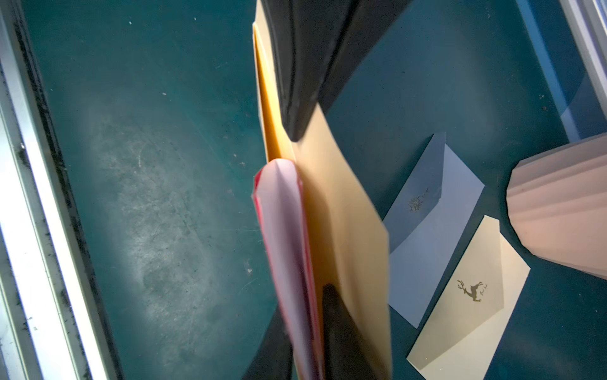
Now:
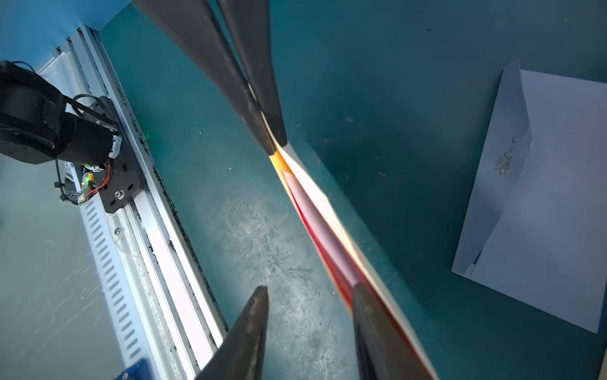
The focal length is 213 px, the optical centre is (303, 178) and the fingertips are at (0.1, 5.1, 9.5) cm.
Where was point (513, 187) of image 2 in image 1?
[418, 224]
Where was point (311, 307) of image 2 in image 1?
[219, 281]
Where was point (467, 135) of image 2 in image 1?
[396, 170]
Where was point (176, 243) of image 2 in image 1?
[36, 156]
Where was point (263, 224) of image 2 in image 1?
[190, 179]
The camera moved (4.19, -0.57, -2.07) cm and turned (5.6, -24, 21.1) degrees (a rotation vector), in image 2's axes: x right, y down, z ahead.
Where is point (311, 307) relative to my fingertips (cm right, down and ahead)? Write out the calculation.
Match in image 1: (219, 281)
Lens distortion: small
Without the rotation = (219, 281) rotated by (-5.6, 24, -21.1) degrees = (355, 311)
Disparity in x = 355 - 311 = 44 px
Pixels from centre = 355 - 303 = 52 px
Depth = (focal length * move right - pixels from centre * move ahead) / disparity = (213 * 4.19 - 52 * (-2.07)) / 44 = (892.47 - (-107.64)) / 44 = 1000.11 / 44 = 22.7 cm
Right of the camera ~ 0.8 cm
Down from the camera ~ 12.8 cm
From the fingertips = (right, down, depth) - fingertips = (0.8, 12.8, 22.7) - (0.1, 5.1, 9.5) = (0.7, 7.7, 13.2) cm
Would closing now pinch that exact spot? no
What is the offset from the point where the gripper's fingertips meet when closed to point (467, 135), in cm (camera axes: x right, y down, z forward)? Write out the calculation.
Match in image 1: (396, 170)
Lens distortion: small
Without the rotation = (396, 170) rotated by (-5.6, 24, -21.1) degrees = (522, 127)
Disparity in x = 522 - 467 = 55 px
Pixels from centre = 522 - 303 = 219 px
Depth = (focal length * move right - pixels from centre * move ahead) / disparity = (213 * 4.19 - 219 * (-2.07)) / 55 = (892.47 - (-453.33)) / 55 = 1345.8 / 55 = 24.5 cm
Right of the camera ~ 18.9 cm
Down from the camera ~ -4.6 cm
From the fingertips = (right, down, depth) - fingertips = (18.9, -4.6, 24.5) - (0.1, 5.1, 9.5) = (18.8, -9.7, 15.0) cm
Would closing now pinch that exact spot? no
